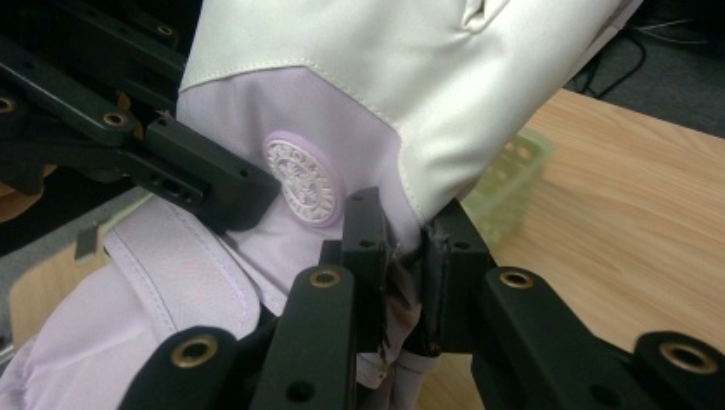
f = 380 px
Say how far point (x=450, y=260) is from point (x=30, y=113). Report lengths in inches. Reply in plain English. Around 4.3 inches.
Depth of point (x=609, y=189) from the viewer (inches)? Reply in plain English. 13.0 inches.
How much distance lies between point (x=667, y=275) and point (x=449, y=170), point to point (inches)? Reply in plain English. Around 11.0 inches.
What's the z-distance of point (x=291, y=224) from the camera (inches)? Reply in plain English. Around 4.1 inches.
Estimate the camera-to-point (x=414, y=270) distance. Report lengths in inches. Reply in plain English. 3.8 inches, roughly.
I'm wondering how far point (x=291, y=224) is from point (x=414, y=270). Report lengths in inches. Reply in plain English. I get 1.4 inches.
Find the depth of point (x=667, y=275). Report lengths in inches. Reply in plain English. Approximately 10.7 inches.
